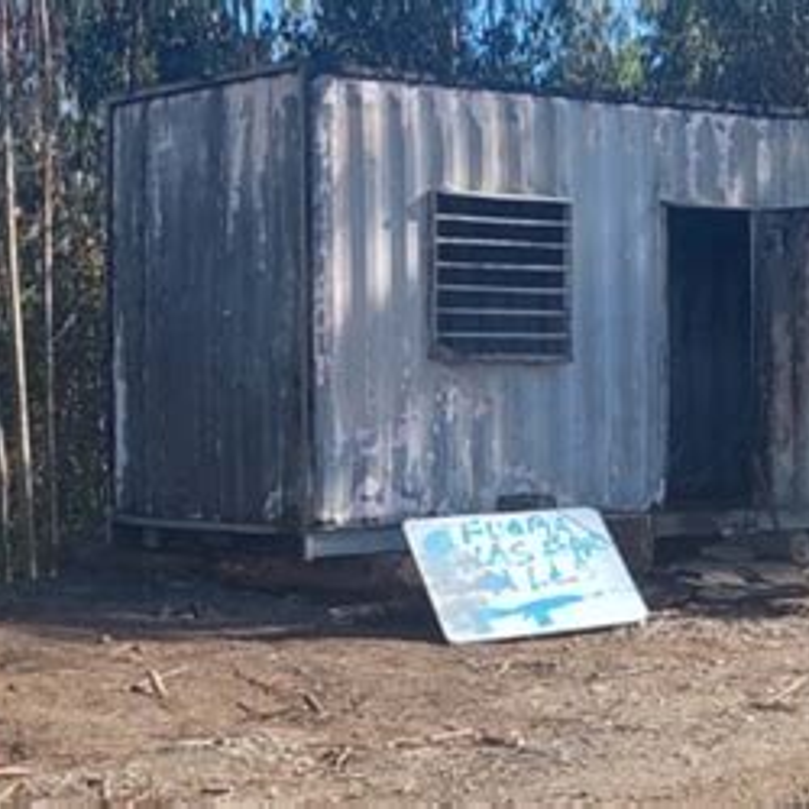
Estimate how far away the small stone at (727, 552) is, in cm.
1453.5
